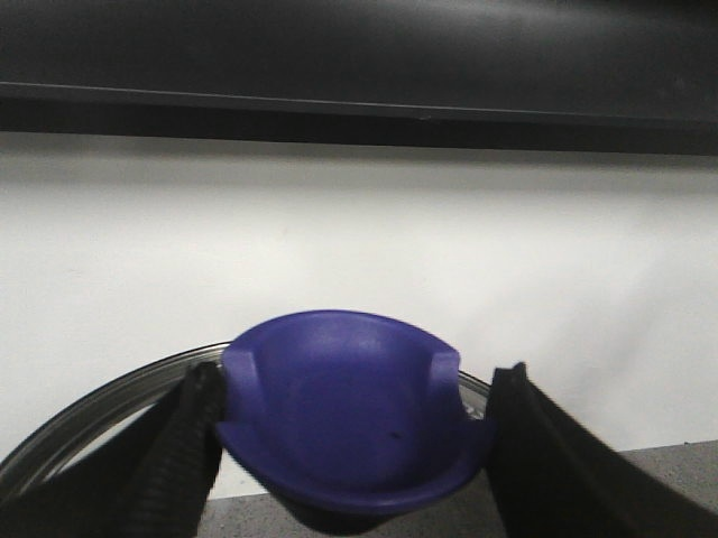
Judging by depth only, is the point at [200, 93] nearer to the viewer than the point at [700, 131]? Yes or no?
yes
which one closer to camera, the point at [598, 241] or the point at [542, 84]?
the point at [542, 84]
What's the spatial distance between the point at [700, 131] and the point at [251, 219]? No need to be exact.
27 centimeters
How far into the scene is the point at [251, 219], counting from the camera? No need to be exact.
35 centimeters
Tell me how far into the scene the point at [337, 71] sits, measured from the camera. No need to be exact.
27 centimeters
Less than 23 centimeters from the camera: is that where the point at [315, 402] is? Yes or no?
yes
